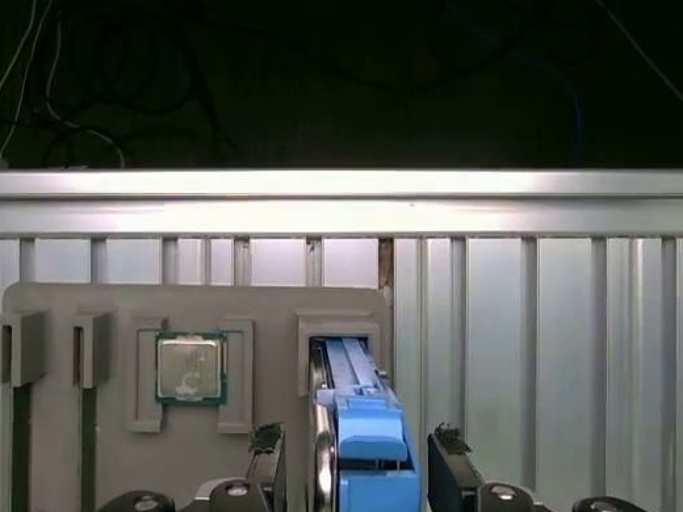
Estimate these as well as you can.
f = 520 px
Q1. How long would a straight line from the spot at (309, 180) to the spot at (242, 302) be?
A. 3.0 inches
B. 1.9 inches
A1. A.

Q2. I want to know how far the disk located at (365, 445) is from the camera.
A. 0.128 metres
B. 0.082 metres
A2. A.

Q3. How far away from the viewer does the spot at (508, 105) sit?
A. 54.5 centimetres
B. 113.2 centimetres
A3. B.

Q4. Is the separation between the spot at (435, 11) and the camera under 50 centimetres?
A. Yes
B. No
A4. B.

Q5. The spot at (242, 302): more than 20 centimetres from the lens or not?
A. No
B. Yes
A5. B.

